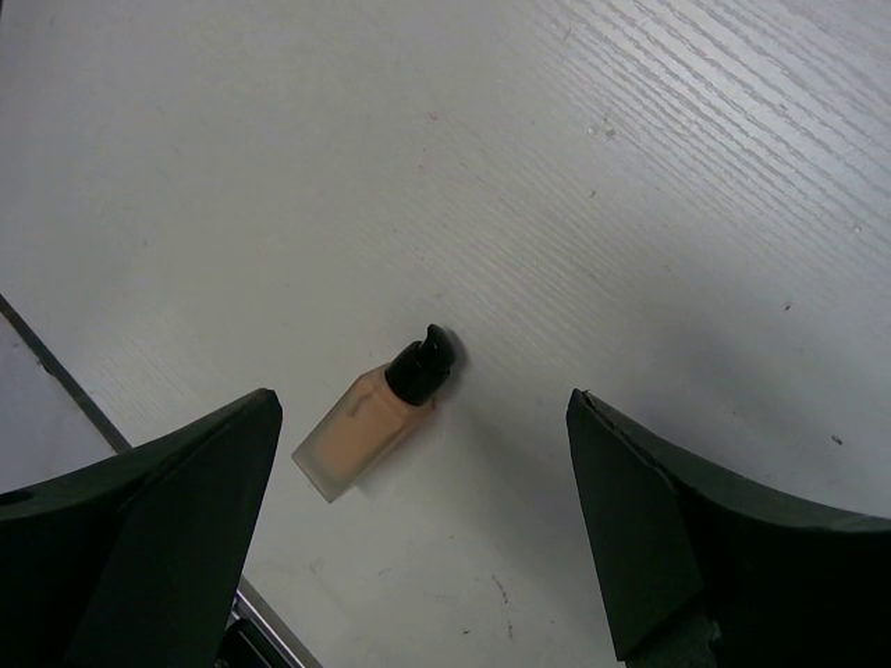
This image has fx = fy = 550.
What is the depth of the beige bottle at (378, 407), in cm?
24.5
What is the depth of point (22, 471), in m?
0.436
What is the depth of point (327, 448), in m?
0.259
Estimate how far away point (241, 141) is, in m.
0.283
